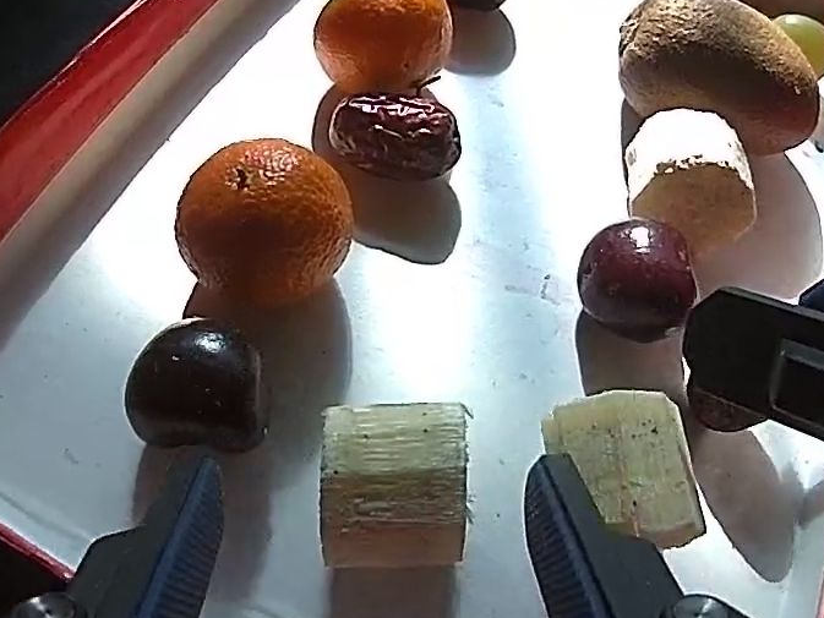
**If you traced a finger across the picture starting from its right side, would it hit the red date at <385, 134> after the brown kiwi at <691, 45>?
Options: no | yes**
yes

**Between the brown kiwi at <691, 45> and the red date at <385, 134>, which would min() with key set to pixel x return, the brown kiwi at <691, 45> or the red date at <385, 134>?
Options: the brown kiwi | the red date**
the red date

